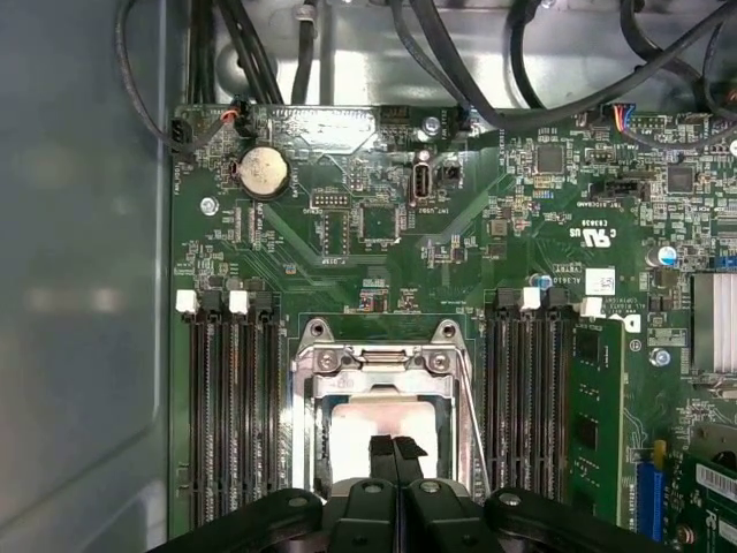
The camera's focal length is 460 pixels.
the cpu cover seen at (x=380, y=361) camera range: 19 centimetres
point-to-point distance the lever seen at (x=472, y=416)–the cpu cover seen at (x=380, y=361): 5 centimetres
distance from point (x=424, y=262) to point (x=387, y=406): 6 centimetres
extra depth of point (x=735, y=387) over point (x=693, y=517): 3 centimetres
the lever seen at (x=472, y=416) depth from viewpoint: 19 centimetres
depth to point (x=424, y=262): 20 centimetres
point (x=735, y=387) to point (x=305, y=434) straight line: 19 centimetres
